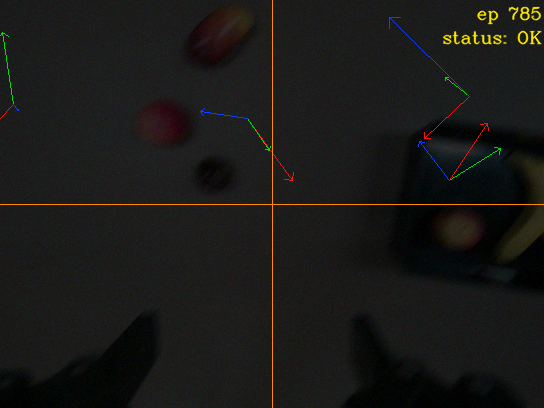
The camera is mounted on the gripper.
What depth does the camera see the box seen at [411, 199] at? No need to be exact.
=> The depth is 51cm.
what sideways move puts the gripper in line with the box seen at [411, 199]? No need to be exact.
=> Approximately 22cm to the right.
